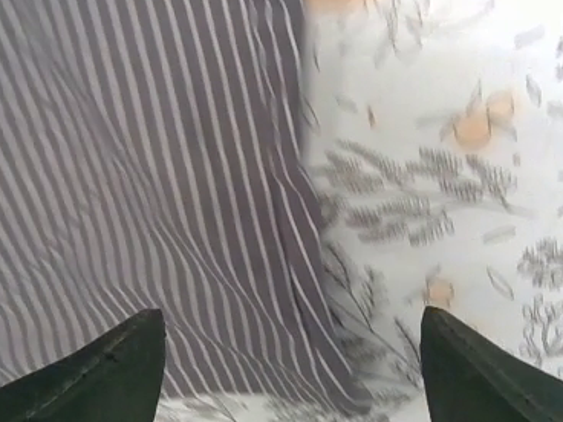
- Quick one: fingertip distance to the striped fabric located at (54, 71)? Reply in plain English.
- Something like 5.5 in.
